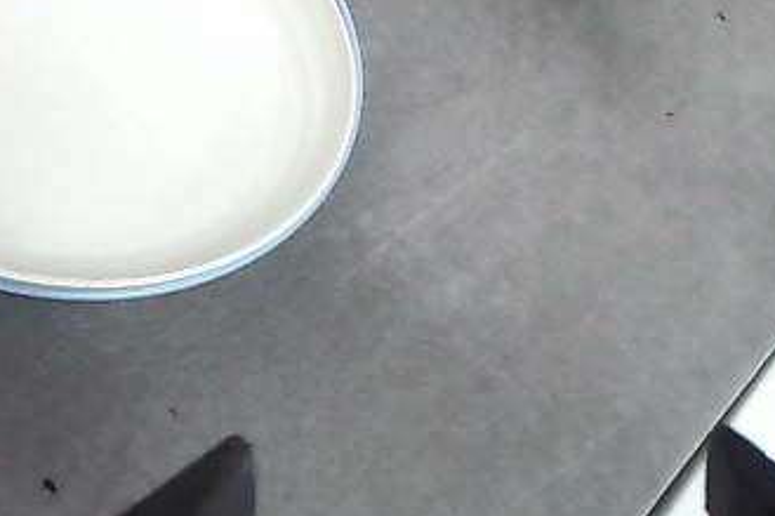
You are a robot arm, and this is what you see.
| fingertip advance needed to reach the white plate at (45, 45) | 28.1 centimeters |
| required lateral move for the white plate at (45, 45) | Left |
